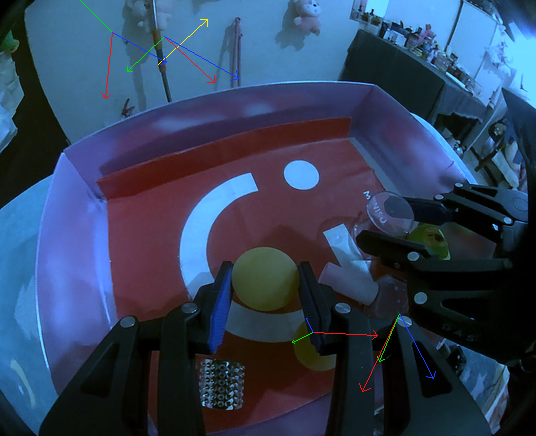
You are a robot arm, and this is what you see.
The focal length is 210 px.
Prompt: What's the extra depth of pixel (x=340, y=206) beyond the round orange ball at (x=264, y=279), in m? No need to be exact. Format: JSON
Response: {"result_m": 0.06}

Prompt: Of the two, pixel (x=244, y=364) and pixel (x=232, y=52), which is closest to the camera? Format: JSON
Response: {"result": "pixel (x=244, y=364)"}

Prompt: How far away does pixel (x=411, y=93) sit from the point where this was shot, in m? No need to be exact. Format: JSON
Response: {"result_m": 0.75}

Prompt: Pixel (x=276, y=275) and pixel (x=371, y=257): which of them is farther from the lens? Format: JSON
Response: {"result": "pixel (x=371, y=257)"}

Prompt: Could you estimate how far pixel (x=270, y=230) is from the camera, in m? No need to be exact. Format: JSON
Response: {"result_m": 0.16}

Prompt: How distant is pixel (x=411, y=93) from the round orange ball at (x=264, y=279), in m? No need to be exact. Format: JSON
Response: {"result_m": 1.18}

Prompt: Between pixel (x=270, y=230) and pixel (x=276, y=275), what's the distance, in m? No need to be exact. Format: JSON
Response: {"result_m": 0.05}

